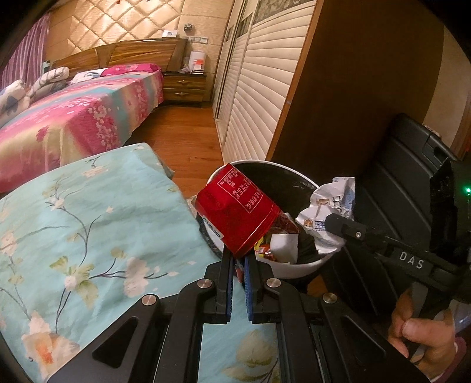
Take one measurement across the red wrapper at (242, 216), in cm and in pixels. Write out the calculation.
Real size ≈ 3.5 cm
Opposite edges: (220, 238), (265, 195)
Apparent size = √((265 − 220)² + (238 − 195)²) = 62 px
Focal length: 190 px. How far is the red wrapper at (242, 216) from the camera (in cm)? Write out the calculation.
Depth = focal length × real size / apparent size = 190 × 3.5 / 62 = 10.7 cm
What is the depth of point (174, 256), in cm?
18.2
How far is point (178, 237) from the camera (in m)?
0.20
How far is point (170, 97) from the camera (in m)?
1.76
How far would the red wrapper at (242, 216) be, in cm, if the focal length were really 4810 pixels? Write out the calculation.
Depth = focal length × real size / apparent size = 4810 × 3.5 / 62 = 271.5 cm
